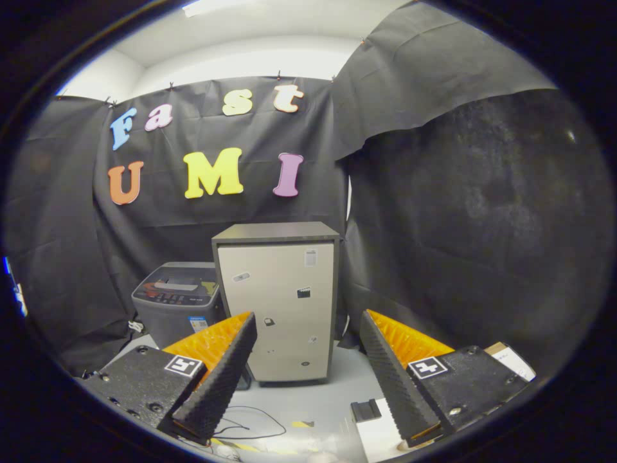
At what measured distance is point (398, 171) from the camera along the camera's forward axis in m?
0.73

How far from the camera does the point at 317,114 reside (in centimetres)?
113.9

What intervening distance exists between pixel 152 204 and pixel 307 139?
1081mm

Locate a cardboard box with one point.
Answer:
(510, 360)

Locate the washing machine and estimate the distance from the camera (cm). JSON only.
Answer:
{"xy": [178, 299], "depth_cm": 60.7}

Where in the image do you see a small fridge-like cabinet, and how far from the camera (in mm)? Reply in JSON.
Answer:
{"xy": [277, 302], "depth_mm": 659}

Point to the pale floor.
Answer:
(314, 398)

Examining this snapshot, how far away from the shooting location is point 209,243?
1154 mm

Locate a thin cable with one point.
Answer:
(244,427)

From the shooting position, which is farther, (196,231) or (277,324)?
(196,231)

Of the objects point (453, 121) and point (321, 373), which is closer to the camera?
point (453, 121)

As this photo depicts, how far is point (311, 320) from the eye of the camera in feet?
2.30

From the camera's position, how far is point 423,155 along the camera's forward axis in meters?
0.57

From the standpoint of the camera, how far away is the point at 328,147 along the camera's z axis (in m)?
1.18

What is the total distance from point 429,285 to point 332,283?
0.36m

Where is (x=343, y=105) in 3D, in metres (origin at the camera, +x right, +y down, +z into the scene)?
(0.200, -0.849, 0.988)

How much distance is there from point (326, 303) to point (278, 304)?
170mm

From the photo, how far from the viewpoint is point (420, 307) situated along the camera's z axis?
683 millimetres

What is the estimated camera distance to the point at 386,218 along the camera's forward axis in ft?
2.87

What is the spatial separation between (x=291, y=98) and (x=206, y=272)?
50.38 inches

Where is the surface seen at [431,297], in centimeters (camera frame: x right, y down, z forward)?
(44.6, 27.4, 61.9)

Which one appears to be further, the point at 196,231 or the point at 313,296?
the point at 196,231
